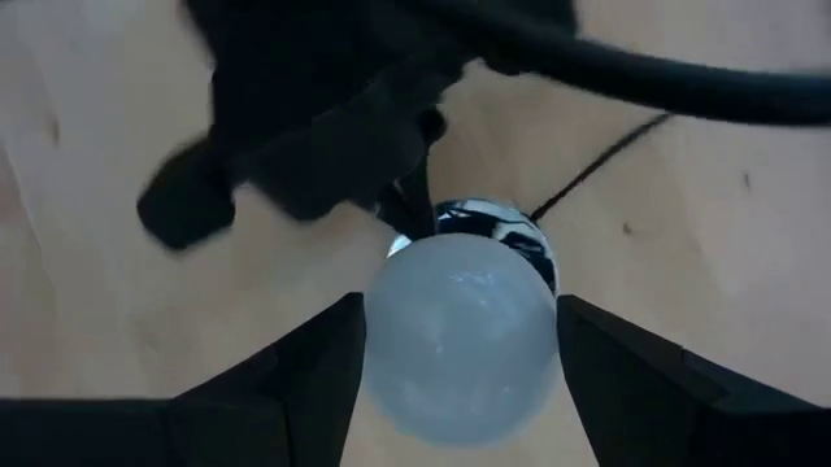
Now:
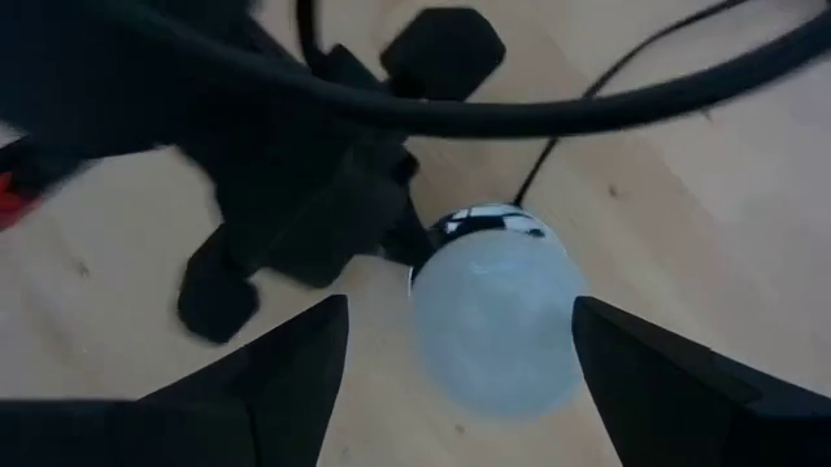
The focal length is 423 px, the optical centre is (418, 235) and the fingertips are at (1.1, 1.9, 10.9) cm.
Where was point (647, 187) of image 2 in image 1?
[664, 236]
